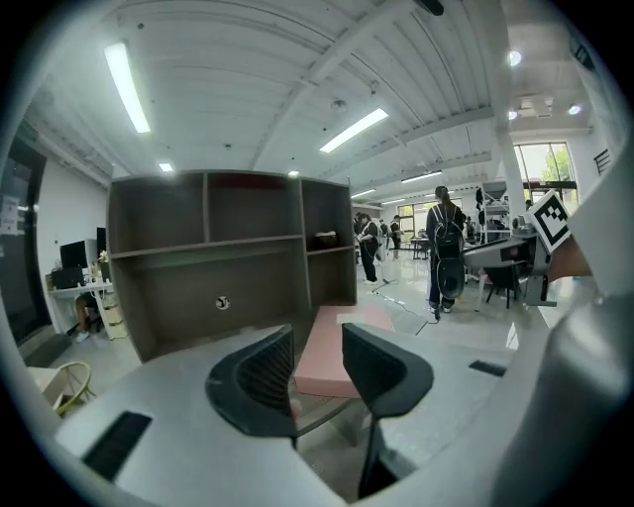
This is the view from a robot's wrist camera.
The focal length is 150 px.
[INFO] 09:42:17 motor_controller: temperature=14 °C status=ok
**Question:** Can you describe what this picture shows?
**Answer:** A wide-angle view from a gripper with two black fingers shows a pink box between them, a dark shelf unit behind it, and people standing in a bright room.

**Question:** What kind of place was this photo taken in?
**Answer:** It was taken indoors in a large, bright room with white walls and ceiling lights, like an office or lab.

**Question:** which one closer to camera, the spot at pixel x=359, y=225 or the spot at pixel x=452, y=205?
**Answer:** The nearer to the camera, of the spot at pixel x=359, y=225 and the spot at pixel x=452, y=205, is the spot at pixel x=452, y=205.

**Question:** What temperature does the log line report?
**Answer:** The log line reports a temperature of 14 °C.

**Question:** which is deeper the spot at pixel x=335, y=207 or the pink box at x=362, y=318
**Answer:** In this photo, of the spot at pixel x=335, y=207 and the pink box at x=362, y=318, the more distant one is the spot at pixel x=335, y=207.

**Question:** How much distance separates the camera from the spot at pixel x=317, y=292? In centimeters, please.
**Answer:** Looking through the camera, the spot at pixel x=317, y=292 is about 74.1cm away.

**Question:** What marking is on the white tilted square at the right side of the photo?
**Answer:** It has a blocky black-and-white pattern, like a printed tracking marker.

